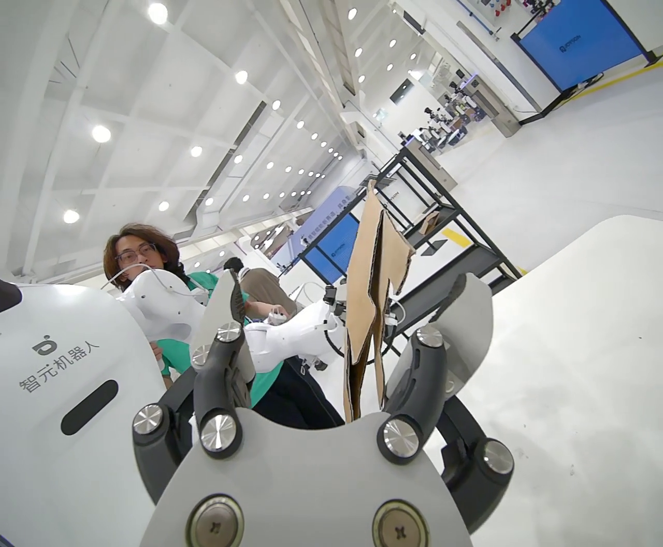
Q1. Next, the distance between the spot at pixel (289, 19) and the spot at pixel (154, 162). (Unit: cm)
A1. about 310.9 centimetres

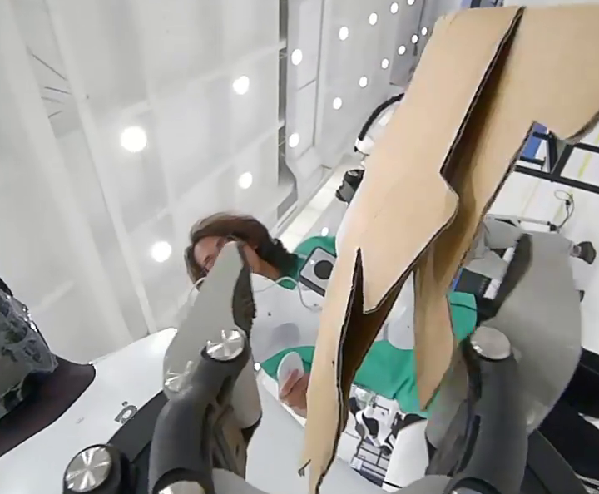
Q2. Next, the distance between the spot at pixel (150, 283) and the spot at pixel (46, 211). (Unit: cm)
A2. about 139.2 centimetres

